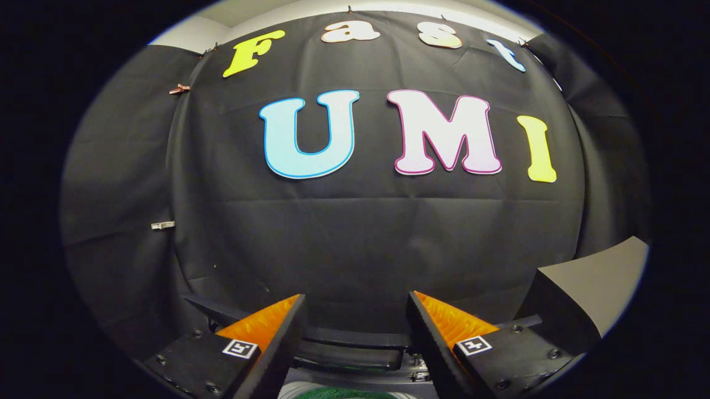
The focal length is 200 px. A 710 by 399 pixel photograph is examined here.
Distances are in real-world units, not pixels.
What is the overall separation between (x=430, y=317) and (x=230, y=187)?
0.668 metres

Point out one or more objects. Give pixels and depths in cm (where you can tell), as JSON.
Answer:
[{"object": "lid", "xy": [347, 352]}, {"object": "washer", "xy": [353, 389]}, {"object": "booth wall", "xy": [366, 233], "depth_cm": 55.8}]

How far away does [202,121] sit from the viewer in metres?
0.575

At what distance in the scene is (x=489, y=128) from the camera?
52.2 cm

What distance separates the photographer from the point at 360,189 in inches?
21.81

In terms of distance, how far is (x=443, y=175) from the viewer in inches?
21.23

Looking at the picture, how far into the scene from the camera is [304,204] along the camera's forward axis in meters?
0.564

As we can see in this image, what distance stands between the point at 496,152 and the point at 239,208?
845 mm

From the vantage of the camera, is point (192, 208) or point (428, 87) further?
point (192, 208)

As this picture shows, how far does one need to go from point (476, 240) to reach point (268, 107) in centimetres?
81.0

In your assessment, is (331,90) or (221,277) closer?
(331,90)

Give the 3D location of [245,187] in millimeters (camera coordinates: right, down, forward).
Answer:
(-339, -49, 572)

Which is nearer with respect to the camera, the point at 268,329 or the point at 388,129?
the point at 268,329

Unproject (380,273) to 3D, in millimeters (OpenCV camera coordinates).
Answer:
(75, 249, 560)

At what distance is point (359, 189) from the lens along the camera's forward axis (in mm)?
554

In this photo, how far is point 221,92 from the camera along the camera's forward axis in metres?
0.568

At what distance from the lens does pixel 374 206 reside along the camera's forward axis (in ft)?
1.818

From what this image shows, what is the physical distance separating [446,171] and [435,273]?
1.152ft
